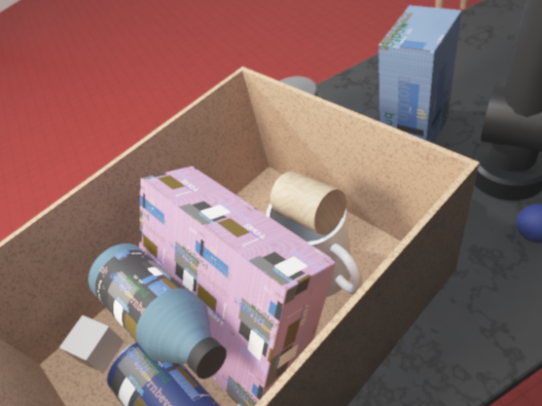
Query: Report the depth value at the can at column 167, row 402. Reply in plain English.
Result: It's about 39.7 cm away.
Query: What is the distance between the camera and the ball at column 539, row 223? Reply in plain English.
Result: Maybe 47.7 cm.
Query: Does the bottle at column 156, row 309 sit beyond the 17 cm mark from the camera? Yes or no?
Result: yes
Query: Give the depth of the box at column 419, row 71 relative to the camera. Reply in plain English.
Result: 51.9 cm.
